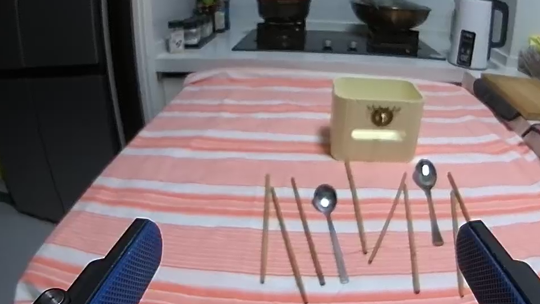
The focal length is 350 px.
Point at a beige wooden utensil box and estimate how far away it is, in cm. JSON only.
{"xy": [374, 124], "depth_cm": 61.1}
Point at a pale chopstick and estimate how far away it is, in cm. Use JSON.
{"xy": [311, 245], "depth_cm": 44.0}
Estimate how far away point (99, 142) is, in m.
1.163
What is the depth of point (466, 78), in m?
1.057
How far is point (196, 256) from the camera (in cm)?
41.2
